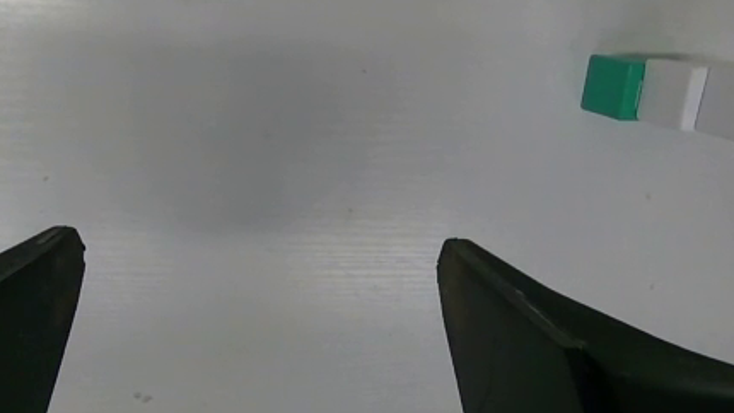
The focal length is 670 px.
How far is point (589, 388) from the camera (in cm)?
7.7
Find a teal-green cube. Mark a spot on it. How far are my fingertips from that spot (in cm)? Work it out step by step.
Where the fingertips would meet: at (256, 248), depth ≈ 14.9 cm
Teal-green cube: at (615, 77), depth ≈ 33.8 cm
Forward = object depth - fingertip depth = 33.8 - 14.9 = 18.9 cm
Right of the fingertips ≈ 17.4 cm
Down from the fingertips ≈ -6.5 cm
Distance = sqrt(forward^2 + right^2 + down^2) = sqrt(18.9^2 + 17.4^2 + (-6.5)^2) = 26.5 cm
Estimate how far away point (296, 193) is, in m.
0.333
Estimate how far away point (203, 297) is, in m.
0.336
